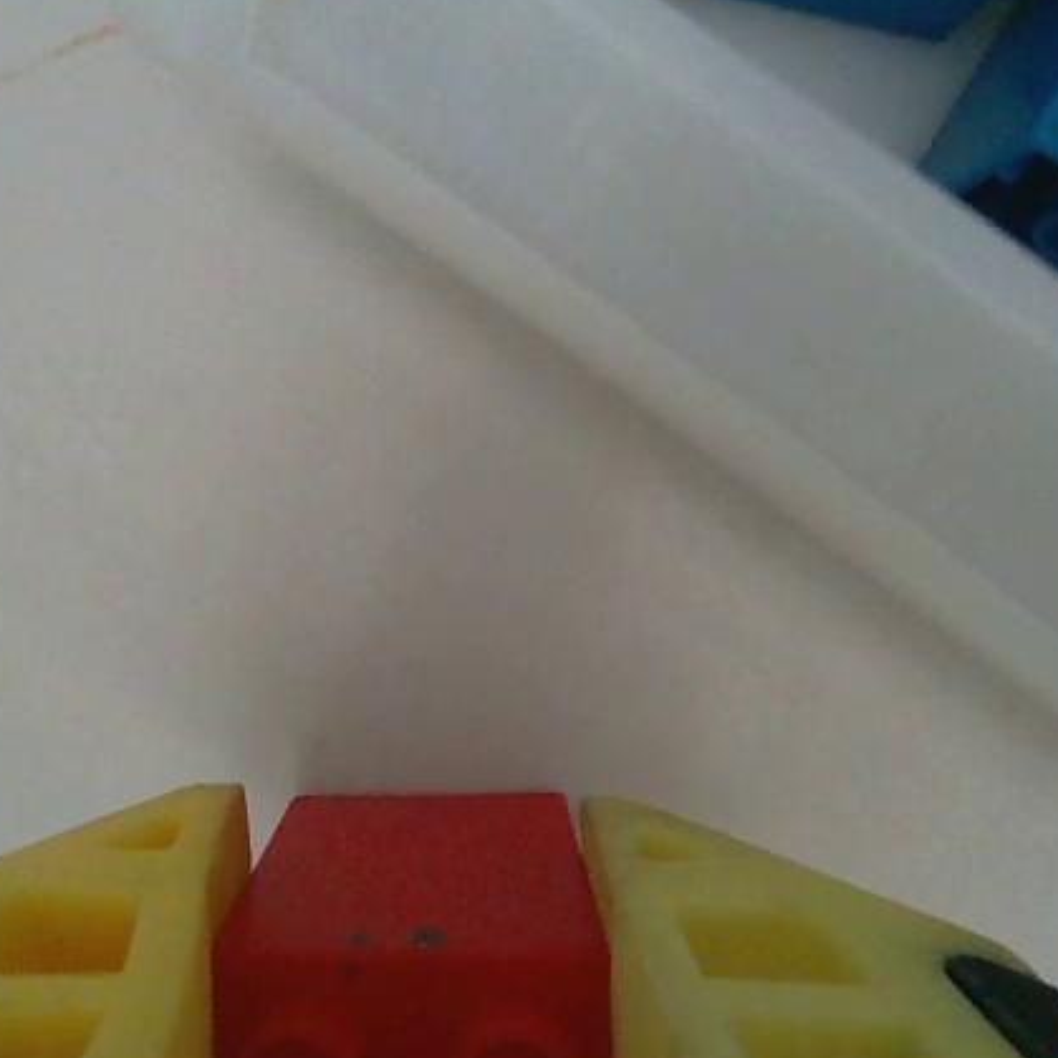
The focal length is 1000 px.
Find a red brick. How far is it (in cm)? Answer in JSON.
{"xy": [400, 930], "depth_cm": 7.6}
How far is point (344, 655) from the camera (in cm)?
11.6
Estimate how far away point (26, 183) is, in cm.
11.9
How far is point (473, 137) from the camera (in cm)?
7.7
